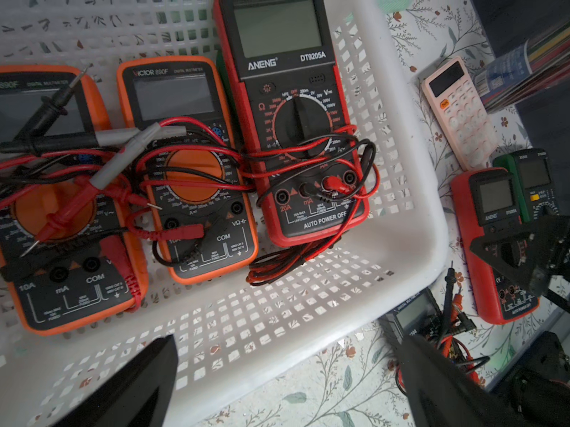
Is point (x=475, y=395) out past 3 cm from the camera?
Yes
Which object has the greater depth, point (x=519, y=139) or point (x=151, y=392)?
Point (x=519, y=139)
Between point (x=542, y=273) and point (x=15, y=307), which is further from where the shot was taken?
Point (x=542, y=273)
Tell me the distance from the viewpoint to point (x=3, y=45).
16 cm
Let me check the distance from point (x=519, y=139) to point (x=245, y=333).
50 cm
I'd like the distance from the camera to point (x=245, y=333).
16 cm
Point (x=542, y=273) and point (x=475, y=395): distance?
25 cm
